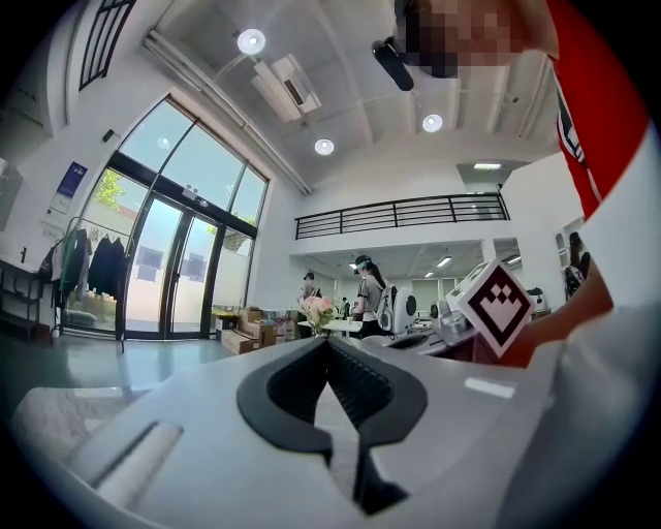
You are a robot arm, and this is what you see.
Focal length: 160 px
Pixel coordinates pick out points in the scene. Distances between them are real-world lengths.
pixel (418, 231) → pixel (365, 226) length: 1.4 m
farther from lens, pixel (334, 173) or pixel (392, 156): pixel (334, 173)
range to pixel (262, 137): 3.1 m
